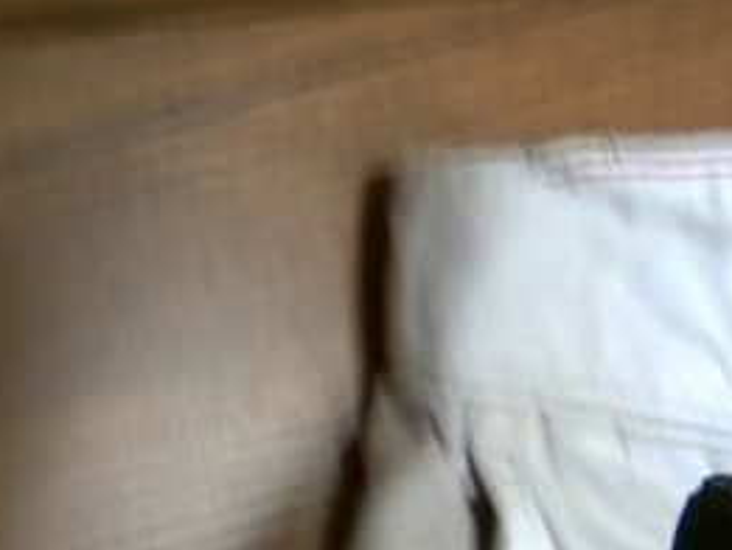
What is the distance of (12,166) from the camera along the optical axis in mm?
167

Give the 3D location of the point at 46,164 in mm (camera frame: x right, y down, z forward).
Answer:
(-62, -21, 169)

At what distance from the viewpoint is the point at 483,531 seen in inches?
6.67

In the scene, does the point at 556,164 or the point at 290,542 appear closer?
the point at 290,542

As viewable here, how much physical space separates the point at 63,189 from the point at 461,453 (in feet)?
0.291

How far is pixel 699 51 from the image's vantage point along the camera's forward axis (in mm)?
227

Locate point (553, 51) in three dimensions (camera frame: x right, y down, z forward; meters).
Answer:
(0.043, -0.052, 0.213)

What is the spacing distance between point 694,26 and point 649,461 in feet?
0.357

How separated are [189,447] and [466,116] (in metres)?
0.092

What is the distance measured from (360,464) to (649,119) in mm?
106

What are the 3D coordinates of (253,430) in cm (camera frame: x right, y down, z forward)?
(-2.2, 2.9, 17.3)

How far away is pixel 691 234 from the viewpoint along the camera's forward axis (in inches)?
7.77

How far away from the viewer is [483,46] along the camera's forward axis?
207 mm

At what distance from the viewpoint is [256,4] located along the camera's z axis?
0.187 m

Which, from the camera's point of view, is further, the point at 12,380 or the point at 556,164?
the point at 556,164

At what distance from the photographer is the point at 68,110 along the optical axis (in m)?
0.173

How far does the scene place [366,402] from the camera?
0.597 ft

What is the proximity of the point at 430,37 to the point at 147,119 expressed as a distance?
0.219 feet

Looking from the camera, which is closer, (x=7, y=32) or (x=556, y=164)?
(x=7, y=32)

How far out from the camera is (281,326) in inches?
7.05

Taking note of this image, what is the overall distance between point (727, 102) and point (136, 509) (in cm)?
16.4
